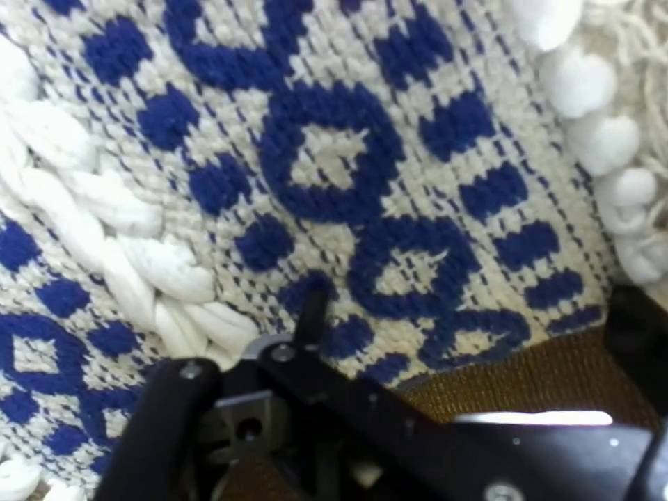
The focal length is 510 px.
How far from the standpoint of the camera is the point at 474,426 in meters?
0.09

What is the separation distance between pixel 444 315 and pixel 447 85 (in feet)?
0.23

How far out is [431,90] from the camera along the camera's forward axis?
4.99 inches

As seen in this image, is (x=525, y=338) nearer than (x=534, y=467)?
No

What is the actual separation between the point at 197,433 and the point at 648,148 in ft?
0.39

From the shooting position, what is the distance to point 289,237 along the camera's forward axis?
5.98 inches

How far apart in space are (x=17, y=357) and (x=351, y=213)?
0.14m

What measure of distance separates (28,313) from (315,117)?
0.420 feet

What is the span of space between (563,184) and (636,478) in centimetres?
7.9

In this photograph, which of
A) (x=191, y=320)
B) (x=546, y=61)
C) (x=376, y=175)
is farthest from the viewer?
(x=191, y=320)

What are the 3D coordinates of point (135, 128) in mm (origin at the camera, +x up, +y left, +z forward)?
(34, 55, 148)

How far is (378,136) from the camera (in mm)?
134

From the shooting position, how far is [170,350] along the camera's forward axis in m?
0.17

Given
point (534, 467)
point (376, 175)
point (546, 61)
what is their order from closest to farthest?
point (534, 467), point (546, 61), point (376, 175)

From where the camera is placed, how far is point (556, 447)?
0.09m

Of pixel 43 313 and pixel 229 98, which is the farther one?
pixel 43 313

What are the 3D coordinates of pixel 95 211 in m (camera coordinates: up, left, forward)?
(0.012, 0.069, 0.155)

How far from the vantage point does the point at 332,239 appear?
0.490 ft

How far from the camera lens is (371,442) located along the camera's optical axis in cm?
8.1

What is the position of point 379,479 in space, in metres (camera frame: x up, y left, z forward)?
(-0.037, -0.007, 0.081)

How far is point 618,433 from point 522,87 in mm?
80

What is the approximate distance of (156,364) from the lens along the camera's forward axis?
0.614 feet
